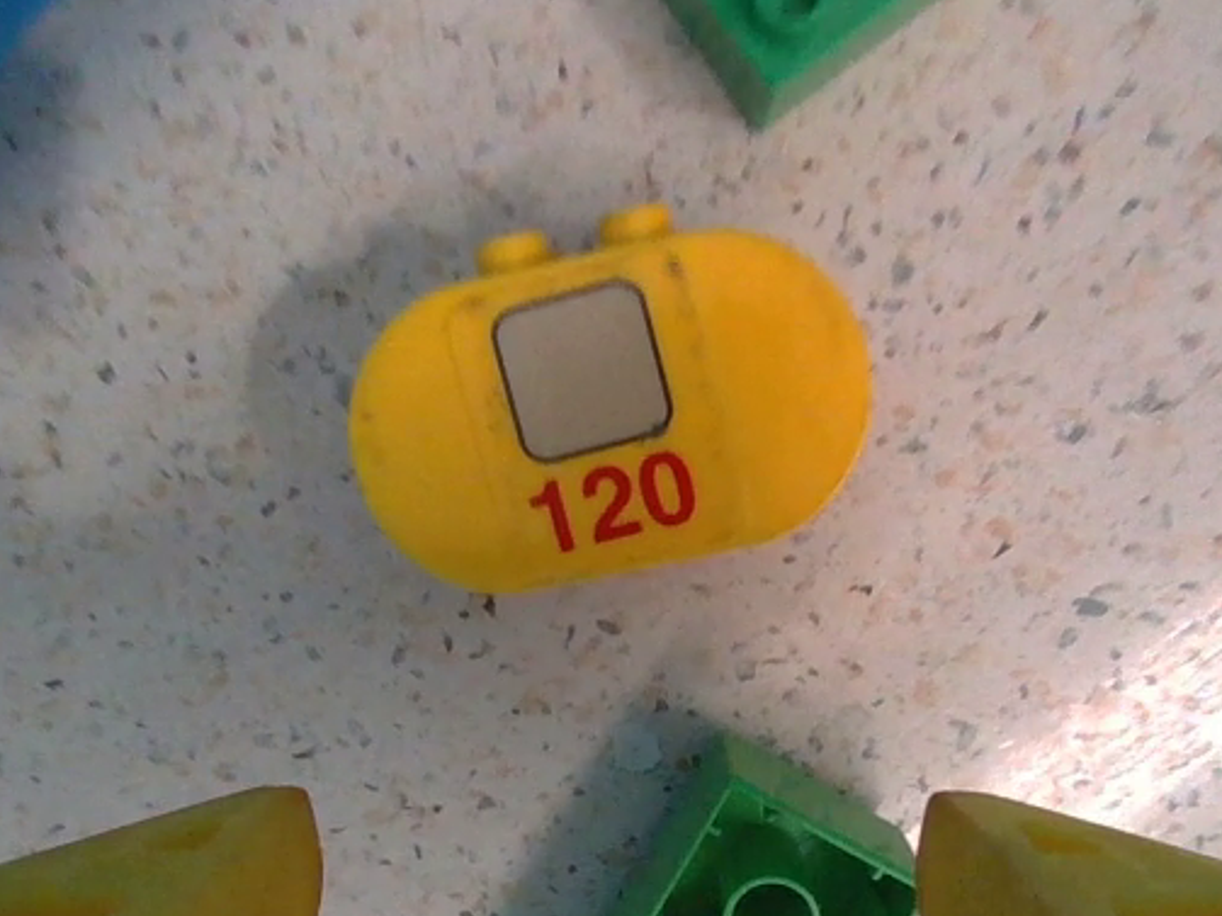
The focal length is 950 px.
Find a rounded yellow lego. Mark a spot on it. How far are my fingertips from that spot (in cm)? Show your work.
Where the fingertips would meet: pixel (612, 841), depth ≈ 9.3 cm
Rounded yellow lego: pixel (645, 399), depth ≈ 11.2 cm
Ahead = object depth − fingertip depth = 11.2 − 9.3 = 1.9 cm
Right of the fingertips ≈ 0.4 cm
Down from the fingertips ≈ -4.5 cm
Straight-line distance = √(ahead² + right² + down²) = √(1.9² + 0.4² + (-4.5)²) = 4.9 cm
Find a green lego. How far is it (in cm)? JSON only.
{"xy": [764, 914], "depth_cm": 13.3}
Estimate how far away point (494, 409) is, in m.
0.113
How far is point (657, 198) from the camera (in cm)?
14.1
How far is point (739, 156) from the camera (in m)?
0.139
